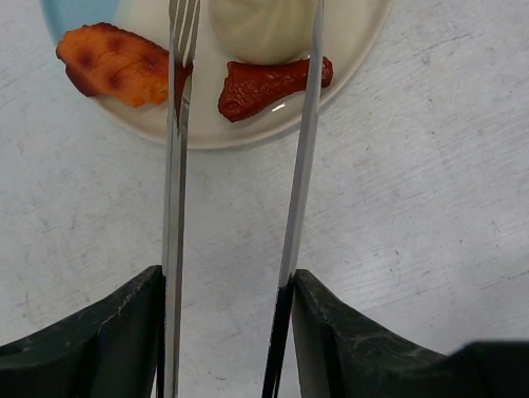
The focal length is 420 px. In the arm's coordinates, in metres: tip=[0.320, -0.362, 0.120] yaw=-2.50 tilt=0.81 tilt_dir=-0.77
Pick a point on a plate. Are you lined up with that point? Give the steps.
Plate: at (130, 0)
Going straight down, the gripper lands at: (264, 242)
Error right in the image ≈ -0.079 m
Error up in the image ≈ 0.144 m
Image right, in the arm's axes = (cos(yaw), sin(yaw)) = (cos(-2.50), sin(-2.50)) = (-0.801, -0.598)
Image up, in the arm's axes = (-sin(yaw), cos(yaw)) = (0.598, -0.801)
Move = error right × image right + error up × image up = -0.079 × (-0.801, -0.598) + 0.144 × (0.598, -0.801) = (0.149, -0.068) m
New position = tip + move = (0.320, -0.362) + (0.149, -0.068) = (0.469, -0.430) m
Length of the move = √(0.149² + (-0.068)²) = 0.164 m
Lined up (within 0.02 m)? 0.164 ≥ 0.02, so no
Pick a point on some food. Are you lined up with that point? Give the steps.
Food: at (261, 13)
Going straight down, the gripper lands at: (264, 242)
Error right in the image ≈ 0.004 m
Error up in the image ≈ 0.116 m
Image right, in the arm's axes = (cos(yaw), sin(yaw)) = (cos(-2.50), sin(-2.50)) = (-0.801, -0.598)
Image up, in the arm's axes = (-sin(yaw), cos(yaw)) = (0.598, -0.801)
Move = error right × image right + error up × image up = 0.004 × (-0.801, -0.598) + 0.116 × (0.598, -0.801) = (0.066, -0.095) m
New position = tip + move = (0.320, -0.362) + (0.066, -0.095) = (0.386, -0.457) m
Length of the move = √(0.066² + (-0.095)²) = 0.116 m
Lined up (within 0.02 m)? 0.116 ≥ 0.02, so no
